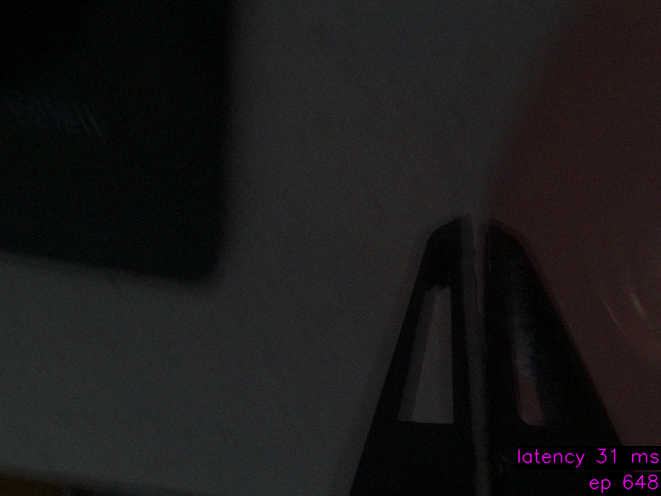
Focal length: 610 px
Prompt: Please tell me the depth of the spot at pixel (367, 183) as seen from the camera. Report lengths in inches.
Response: 6.3

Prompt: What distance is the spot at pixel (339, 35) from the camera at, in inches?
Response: 5.7

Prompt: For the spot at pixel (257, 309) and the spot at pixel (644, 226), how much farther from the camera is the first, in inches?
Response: 1.1

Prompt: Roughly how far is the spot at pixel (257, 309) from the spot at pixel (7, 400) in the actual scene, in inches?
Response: 3.6

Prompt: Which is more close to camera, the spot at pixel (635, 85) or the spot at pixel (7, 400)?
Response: spot at pixel (635, 85)

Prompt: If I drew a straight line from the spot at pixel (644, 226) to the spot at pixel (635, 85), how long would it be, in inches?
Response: 1.5

